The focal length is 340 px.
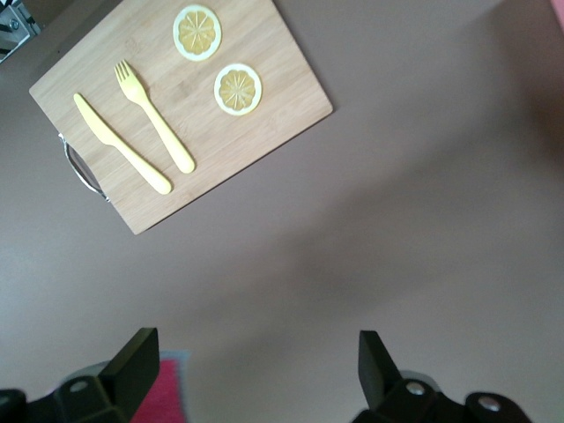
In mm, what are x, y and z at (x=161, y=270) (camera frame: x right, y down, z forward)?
(-189, 88, 525)

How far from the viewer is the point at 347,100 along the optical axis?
16.18 inches

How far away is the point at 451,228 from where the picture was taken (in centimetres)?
43.9

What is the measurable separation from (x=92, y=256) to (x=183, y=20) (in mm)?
377

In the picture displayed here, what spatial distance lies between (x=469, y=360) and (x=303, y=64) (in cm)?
47.1

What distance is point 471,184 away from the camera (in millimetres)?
419

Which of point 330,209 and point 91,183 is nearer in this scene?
point 330,209

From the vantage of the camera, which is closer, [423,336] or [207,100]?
[207,100]

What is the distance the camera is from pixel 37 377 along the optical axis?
0.641 m

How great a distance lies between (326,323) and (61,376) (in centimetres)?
51.4

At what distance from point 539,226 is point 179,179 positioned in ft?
1.534

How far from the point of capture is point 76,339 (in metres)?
0.597

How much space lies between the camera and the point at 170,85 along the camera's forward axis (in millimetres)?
425

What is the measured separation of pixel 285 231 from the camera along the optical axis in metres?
0.474

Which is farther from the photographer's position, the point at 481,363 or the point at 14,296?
the point at 14,296

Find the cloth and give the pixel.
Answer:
(164,389)

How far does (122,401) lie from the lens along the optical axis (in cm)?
11.8

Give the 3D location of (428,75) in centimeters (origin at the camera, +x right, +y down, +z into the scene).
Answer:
(16.6, -15.8, 38.9)
